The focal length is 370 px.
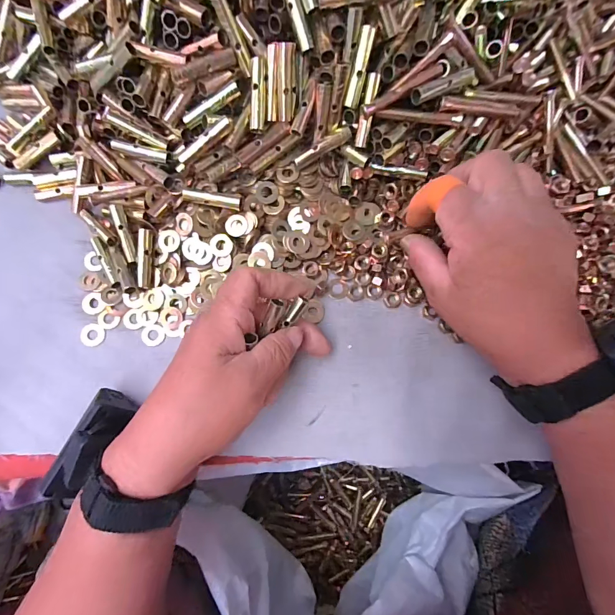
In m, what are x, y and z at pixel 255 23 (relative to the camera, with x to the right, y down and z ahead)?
(-0.035, -0.187, 0.261)

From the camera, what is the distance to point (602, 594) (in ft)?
0.786

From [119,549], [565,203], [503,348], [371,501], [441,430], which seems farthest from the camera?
[371,501]

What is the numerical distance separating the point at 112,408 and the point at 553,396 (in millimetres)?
266

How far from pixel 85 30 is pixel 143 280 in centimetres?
19.0

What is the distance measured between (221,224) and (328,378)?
138mm

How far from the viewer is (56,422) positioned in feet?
0.837

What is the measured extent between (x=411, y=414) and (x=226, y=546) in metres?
0.203

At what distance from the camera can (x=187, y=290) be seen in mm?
282

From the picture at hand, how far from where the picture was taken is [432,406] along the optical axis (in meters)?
0.266

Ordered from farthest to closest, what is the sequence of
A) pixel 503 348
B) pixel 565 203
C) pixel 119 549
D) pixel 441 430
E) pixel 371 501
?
pixel 371 501 → pixel 565 203 → pixel 441 430 → pixel 503 348 → pixel 119 549

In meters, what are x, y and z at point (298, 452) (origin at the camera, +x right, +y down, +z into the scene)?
(-0.007, 0.106, 0.261)

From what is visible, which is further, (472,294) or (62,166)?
(62,166)

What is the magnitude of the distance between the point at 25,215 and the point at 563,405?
0.402 meters

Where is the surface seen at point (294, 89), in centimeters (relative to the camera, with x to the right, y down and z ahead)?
(-0.9, -14.8, 26.8)

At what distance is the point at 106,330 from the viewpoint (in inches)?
10.70

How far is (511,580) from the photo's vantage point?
327 mm

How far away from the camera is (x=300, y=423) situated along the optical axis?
0.264 meters

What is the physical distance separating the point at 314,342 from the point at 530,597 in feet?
0.972

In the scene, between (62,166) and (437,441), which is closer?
(437,441)

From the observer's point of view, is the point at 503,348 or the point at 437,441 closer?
the point at 503,348

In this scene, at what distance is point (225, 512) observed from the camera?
1.085ft

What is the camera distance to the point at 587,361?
207mm
